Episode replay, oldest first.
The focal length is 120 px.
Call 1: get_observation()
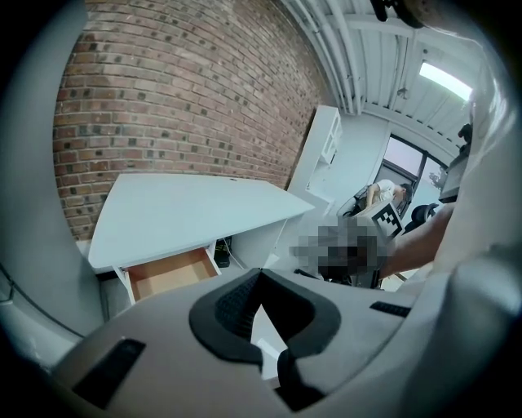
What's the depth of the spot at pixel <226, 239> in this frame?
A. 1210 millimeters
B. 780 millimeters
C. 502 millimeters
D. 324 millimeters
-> A.
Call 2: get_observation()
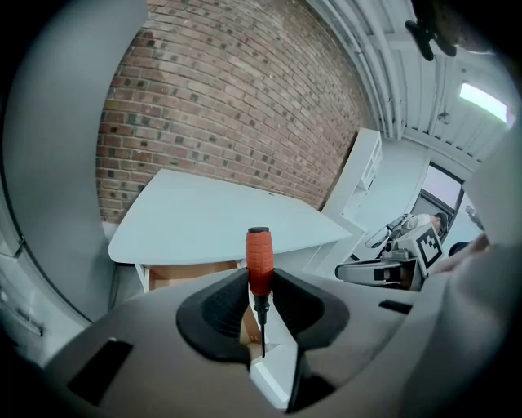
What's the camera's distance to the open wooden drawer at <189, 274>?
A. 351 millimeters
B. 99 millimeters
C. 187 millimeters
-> A.
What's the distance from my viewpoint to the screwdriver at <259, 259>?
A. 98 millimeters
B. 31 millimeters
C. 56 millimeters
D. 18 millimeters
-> A.
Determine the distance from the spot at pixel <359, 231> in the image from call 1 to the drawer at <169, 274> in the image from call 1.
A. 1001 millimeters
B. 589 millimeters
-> B.
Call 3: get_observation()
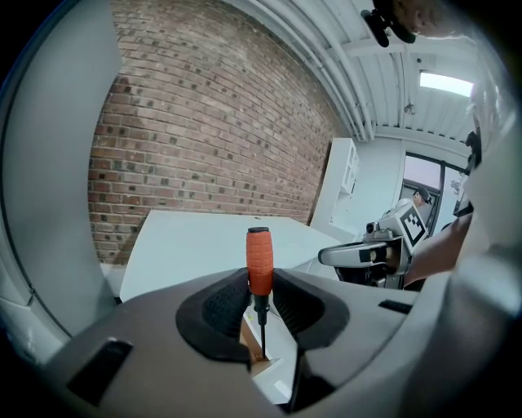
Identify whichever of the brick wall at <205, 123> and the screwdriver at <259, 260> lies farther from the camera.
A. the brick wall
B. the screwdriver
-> A.
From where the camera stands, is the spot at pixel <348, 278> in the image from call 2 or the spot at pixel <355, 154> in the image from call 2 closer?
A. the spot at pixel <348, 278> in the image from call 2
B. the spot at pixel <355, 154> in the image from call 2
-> A.
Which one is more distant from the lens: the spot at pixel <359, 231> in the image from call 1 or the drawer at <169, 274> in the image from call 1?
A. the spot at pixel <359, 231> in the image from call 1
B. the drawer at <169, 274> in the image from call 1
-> B.
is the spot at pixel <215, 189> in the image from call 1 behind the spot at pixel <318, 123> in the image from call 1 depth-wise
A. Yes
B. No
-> B.
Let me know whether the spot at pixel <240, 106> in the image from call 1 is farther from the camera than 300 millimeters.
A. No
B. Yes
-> B.
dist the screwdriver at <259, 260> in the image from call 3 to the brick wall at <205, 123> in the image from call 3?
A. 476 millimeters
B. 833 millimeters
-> B.
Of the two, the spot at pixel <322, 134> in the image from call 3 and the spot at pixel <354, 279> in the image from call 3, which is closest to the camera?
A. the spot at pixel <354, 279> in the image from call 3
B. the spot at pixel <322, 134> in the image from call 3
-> A.
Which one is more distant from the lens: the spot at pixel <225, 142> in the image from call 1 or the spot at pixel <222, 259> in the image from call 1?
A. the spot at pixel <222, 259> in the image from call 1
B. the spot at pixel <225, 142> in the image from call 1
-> A.
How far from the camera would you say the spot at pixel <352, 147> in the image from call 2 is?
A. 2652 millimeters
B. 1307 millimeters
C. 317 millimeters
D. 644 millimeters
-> B.
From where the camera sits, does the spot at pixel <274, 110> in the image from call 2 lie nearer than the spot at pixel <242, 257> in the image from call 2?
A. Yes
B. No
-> B.
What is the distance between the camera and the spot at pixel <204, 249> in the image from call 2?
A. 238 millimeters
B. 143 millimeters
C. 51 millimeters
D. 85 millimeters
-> A.
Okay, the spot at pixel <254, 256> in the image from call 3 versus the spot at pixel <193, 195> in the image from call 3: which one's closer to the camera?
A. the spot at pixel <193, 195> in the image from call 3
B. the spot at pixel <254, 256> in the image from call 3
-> B.
